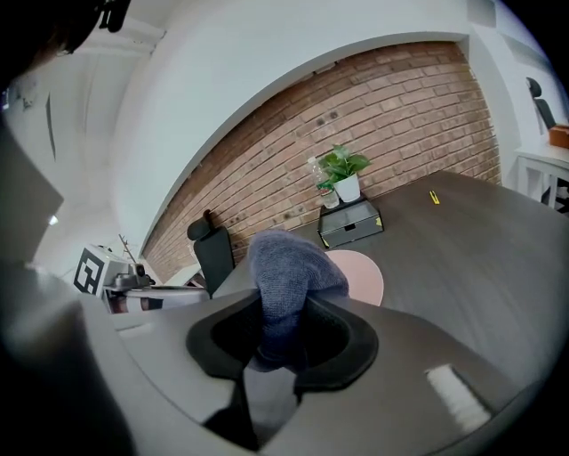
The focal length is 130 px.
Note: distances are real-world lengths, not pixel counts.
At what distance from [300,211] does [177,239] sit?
1.47m

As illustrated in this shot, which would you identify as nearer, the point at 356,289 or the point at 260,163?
the point at 356,289

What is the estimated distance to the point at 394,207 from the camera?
426 mm

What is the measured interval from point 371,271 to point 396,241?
5.47 inches

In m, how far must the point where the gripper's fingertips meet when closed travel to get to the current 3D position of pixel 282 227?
0.71

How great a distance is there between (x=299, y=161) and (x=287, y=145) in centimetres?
10.1

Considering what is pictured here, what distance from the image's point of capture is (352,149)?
1.769ft

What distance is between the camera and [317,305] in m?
0.07

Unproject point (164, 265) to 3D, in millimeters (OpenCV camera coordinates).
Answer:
(-2195, 796, 1897)

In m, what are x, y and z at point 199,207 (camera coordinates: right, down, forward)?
(-0.687, -0.116, 0.979)

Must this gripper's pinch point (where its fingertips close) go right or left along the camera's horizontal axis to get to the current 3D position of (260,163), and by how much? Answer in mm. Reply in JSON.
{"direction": "left", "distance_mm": 121}

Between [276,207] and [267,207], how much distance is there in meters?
0.06

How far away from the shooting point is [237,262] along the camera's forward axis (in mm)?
1083

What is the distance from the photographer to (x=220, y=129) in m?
0.56

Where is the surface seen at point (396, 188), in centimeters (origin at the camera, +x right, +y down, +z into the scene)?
(55.5, -16.7, 53.6)

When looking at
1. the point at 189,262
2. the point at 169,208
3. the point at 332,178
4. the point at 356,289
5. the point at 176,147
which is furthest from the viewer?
the point at 189,262

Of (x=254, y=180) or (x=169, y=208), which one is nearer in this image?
(x=254, y=180)

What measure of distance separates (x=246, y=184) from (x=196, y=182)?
0.46m

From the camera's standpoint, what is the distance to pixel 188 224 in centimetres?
112.1

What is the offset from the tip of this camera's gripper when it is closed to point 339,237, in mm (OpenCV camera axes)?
(184, -4, 307)

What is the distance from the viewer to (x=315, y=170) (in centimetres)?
52.2

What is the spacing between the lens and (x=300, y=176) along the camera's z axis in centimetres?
66.7

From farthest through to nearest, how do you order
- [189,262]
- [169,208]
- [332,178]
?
[189,262], [169,208], [332,178]

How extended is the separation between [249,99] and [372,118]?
1.837 ft

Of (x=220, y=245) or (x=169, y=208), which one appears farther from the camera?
(x=169, y=208)

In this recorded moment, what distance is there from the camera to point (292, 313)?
83 millimetres

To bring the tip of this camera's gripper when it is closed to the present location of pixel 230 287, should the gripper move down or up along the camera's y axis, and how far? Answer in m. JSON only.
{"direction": "down", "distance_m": 0.228}
